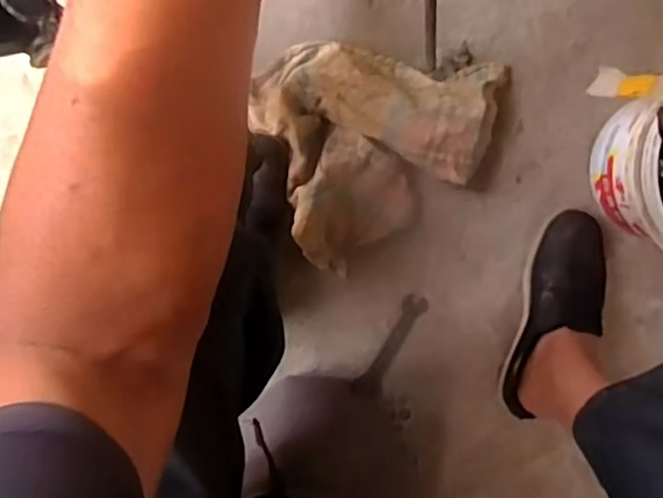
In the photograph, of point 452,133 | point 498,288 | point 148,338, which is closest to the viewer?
point 148,338

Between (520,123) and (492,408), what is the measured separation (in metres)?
0.345

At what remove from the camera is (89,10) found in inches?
7.49

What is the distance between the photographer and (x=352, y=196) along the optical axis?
754 millimetres

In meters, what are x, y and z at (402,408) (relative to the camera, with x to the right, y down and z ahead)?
(0.087, 0.195, 0.818)

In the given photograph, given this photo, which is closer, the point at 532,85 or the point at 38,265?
the point at 38,265

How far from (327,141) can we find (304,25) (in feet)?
0.447

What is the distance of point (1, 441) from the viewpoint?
0.709 feet

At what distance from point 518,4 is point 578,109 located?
13.9cm

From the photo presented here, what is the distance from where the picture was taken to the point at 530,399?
77.2 cm

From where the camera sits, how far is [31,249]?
0.231 m

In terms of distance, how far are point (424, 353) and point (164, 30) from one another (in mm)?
660

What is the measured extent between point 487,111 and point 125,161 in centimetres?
59.4

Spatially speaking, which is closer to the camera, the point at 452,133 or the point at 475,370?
the point at 452,133

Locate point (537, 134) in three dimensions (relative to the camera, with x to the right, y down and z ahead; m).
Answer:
(0.243, -0.136, 0.795)

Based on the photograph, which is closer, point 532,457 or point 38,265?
point 38,265

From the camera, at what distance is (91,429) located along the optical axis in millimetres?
229

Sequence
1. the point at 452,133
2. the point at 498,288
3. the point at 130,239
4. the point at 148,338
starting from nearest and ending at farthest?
the point at 130,239 < the point at 148,338 < the point at 452,133 < the point at 498,288

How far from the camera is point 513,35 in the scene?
776 mm

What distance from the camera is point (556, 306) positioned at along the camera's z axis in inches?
29.00

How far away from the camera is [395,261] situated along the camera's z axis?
793mm

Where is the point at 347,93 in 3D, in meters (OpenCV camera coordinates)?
(0.018, -0.176, 0.762)

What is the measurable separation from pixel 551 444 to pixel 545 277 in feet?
0.746
